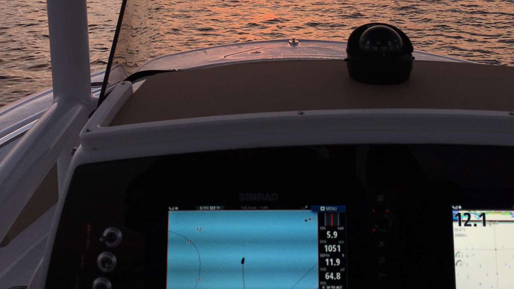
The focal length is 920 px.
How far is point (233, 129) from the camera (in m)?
1.22
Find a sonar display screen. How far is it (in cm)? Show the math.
Pixel: (256, 260)
Edge pixels: (167, 262), (345, 258)
Size in the image = sqrt((345 - 167)**2 + (262 - 258)**2) = 178 px
Physical size ~ 22.9 cm
Distance = focal length * physical size / size in the image = 920 * 22.9 / 178 = 118.4 cm
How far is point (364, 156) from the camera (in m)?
1.21
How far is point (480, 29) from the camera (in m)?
1.60
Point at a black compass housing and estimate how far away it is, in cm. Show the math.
Pixel: (379, 54)
Edge pixels: (347, 45), (413, 65)
Size in the image = sqrt((413 - 347)**2 + (65 - 45)**2) = 69 px
Physical size ~ 10.3 cm
Distance = focal length * physical size / size in the image = 920 * 10.3 / 69 = 137.3 cm
